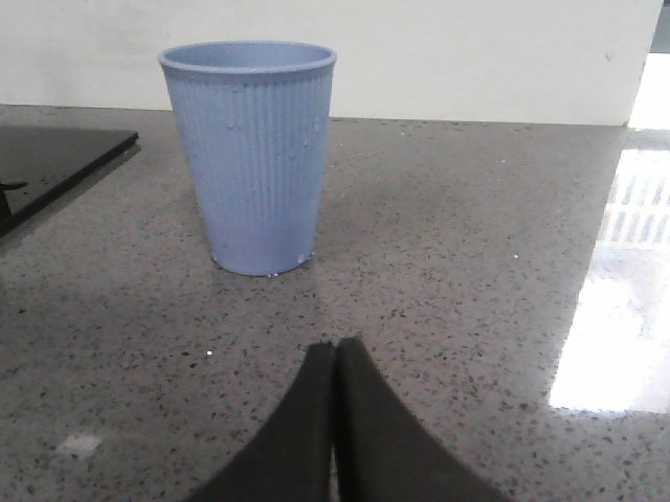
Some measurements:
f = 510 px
Do I correct left or right to get aligned with the pale blue cup? Tell me briefly.
Going by the photo, left.
As the gripper's camera sees it, which way, up or down, to aim at the pale blue cup? Tell me briefly.
Go up to aim at the pale blue cup.
How far is it, along the gripper's heading, from the fingertips to the pale blue cup (centimetres)? Tell me briefly.
Approximately 13.2 centimetres.
